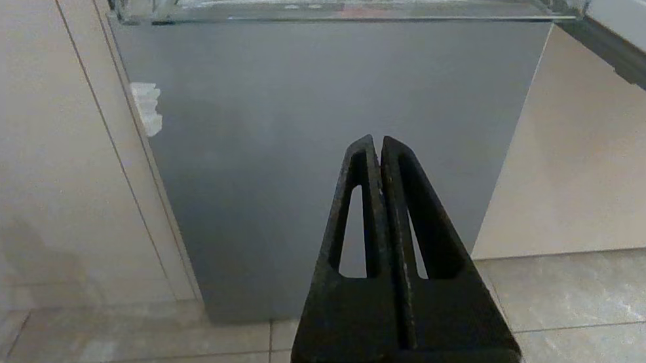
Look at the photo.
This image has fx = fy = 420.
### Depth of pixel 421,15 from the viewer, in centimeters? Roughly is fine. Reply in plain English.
The range from the camera to pixel 421,15 is 42 centimeters.

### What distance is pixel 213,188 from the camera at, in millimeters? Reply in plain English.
The estimated depth of pixel 213,188 from the camera is 755 millimeters.

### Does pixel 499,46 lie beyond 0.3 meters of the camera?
Yes

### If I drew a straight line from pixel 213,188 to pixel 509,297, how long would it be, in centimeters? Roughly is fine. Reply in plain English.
The direct distance between pixel 213,188 and pixel 509,297 works out to 81 centimeters.

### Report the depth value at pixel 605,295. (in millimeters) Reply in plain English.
Seen from the camera, pixel 605,295 lies at a depth of 1075 millimeters.

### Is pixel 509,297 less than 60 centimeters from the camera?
No

